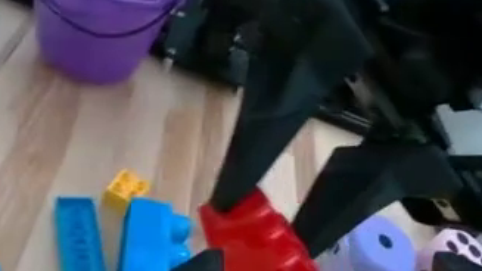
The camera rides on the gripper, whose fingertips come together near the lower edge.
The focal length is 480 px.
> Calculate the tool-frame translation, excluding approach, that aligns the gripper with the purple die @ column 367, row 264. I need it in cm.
6.6 centimetres right; 17.1 centimetres down
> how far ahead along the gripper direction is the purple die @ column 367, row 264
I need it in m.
0.302 metres
